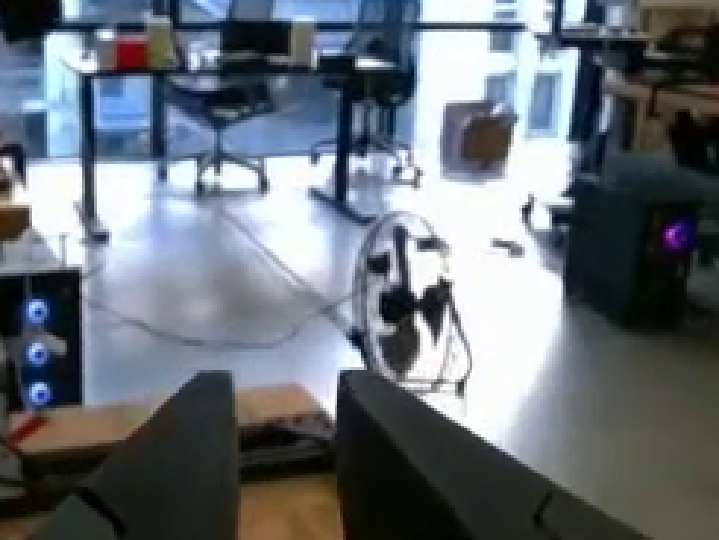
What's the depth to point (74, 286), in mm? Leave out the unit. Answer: 2315
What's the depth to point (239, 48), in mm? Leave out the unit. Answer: 4568
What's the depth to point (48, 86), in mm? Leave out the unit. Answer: 4455
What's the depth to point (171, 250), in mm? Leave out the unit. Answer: 4045
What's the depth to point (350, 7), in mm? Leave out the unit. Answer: 5092
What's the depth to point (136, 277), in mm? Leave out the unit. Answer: 3725
